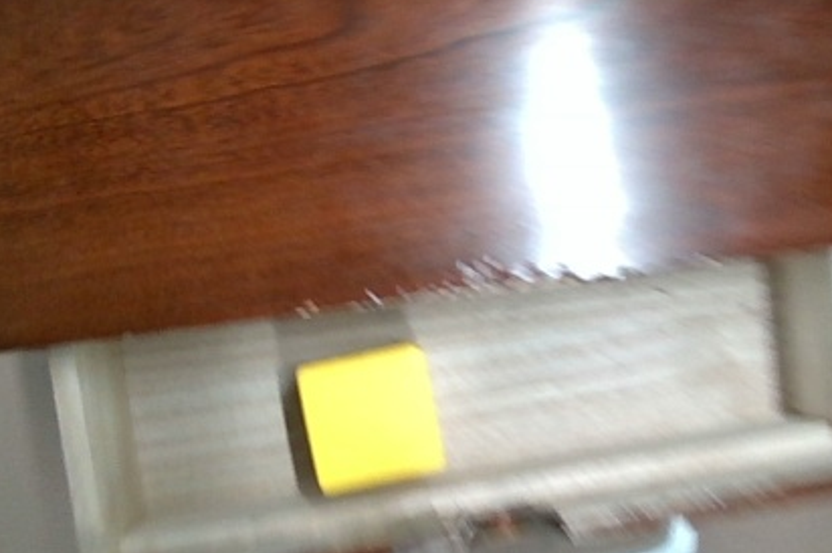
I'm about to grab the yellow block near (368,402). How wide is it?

54 millimetres.

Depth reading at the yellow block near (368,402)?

334 millimetres.

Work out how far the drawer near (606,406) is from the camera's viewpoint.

358 millimetres.

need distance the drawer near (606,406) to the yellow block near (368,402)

109 millimetres.

